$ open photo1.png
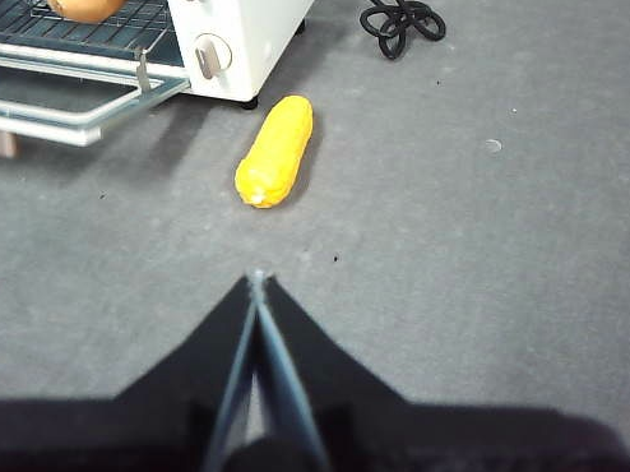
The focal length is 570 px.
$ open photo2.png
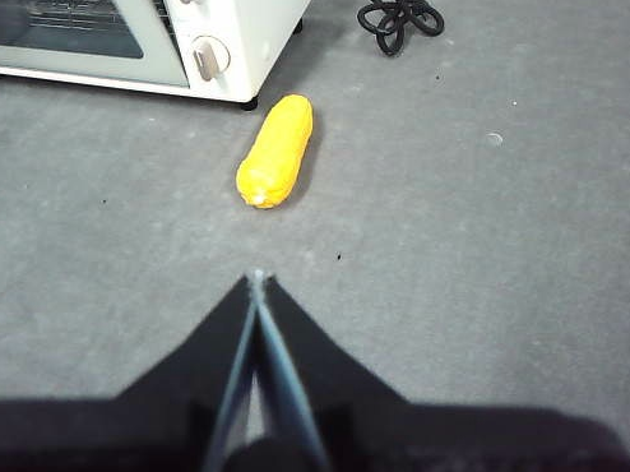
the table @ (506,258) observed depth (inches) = 16
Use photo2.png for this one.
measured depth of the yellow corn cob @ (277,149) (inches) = 18
